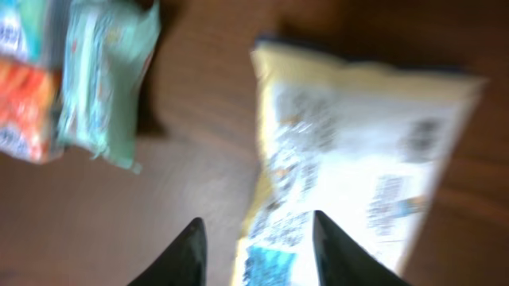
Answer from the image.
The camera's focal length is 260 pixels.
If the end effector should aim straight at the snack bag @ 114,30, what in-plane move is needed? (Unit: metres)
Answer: 0.084 meters to the left, 0.068 meters up.
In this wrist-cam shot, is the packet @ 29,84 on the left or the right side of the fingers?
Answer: Left.
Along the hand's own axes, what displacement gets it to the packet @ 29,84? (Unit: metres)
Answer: 0.163 meters to the left, 0.032 meters up, 0.113 meters forward.
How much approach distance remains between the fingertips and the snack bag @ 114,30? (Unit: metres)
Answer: 0.097 meters.
